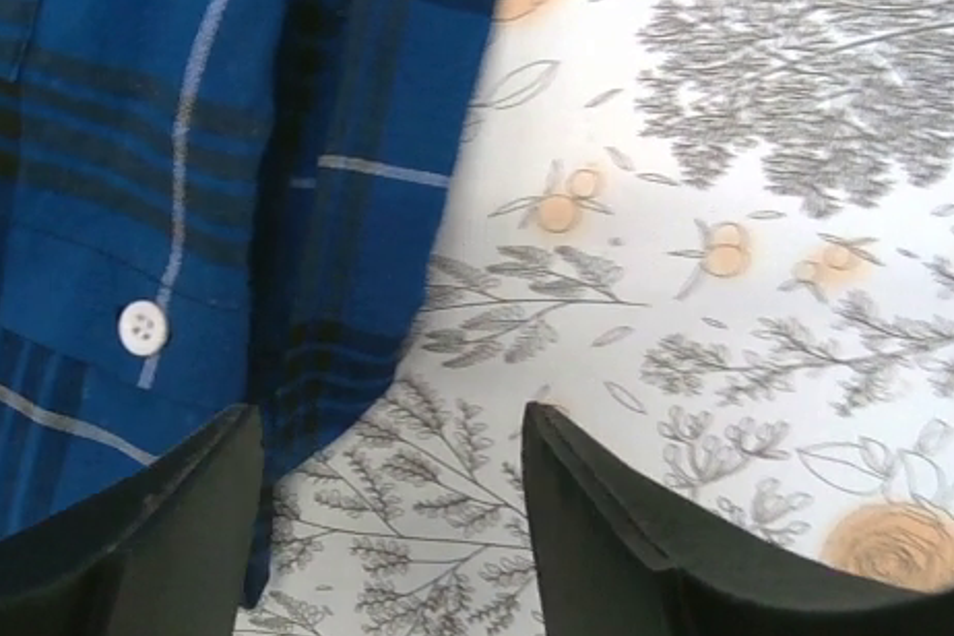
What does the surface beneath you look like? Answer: It is a white fabric-like surface printed with grey leafy sprigs and soft orange spots.
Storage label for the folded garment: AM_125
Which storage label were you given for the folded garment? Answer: The folded garment's storage label is AM_125.
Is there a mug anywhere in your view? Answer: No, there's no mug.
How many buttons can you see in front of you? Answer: One button.
Along the gripper's pointing direction, would the cloth at column 170, row 240 lie beyond a 10 centimeters advance? Write 1 for yes and 0 for no. Answer: 0
